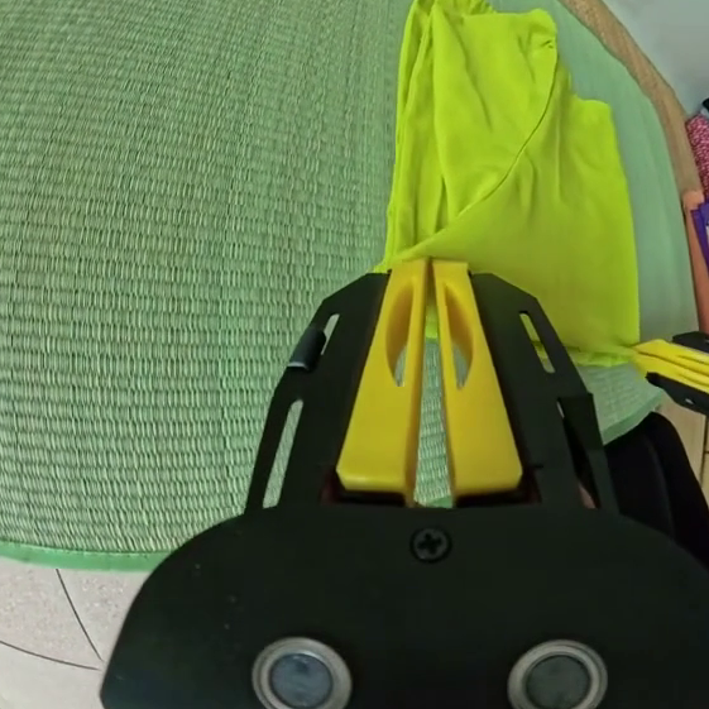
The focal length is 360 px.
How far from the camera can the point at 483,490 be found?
0.215 feet

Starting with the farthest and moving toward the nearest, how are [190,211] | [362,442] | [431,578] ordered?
[190,211] > [362,442] > [431,578]

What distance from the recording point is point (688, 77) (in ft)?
2.121

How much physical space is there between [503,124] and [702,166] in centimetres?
130.2

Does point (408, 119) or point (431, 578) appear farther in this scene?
point (408, 119)

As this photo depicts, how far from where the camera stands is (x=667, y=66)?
643mm

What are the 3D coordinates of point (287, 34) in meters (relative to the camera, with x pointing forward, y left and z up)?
(0.205, 0.067, 0.240)

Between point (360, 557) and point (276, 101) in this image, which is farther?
point (276, 101)

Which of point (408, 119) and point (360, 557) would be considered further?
point (408, 119)

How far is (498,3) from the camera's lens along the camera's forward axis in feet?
0.983

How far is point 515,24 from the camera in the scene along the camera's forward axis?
26.4cm

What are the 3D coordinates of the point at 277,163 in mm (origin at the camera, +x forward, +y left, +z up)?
(213, 56, 121)

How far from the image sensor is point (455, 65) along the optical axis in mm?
240

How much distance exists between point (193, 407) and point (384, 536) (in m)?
0.173

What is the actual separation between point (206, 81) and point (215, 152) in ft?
0.187

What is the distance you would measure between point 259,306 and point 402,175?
13.9 cm

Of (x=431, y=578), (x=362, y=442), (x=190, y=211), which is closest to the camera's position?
(x=431, y=578)

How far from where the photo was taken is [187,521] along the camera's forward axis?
0.642ft

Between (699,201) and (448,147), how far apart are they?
94.1 centimetres

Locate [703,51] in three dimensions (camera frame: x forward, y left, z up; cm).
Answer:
(50.1, -116.9, 99.9)

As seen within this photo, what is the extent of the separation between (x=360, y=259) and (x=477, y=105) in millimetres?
185

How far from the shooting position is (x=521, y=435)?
2.76 inches

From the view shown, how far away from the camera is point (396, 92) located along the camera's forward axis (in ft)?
0.803
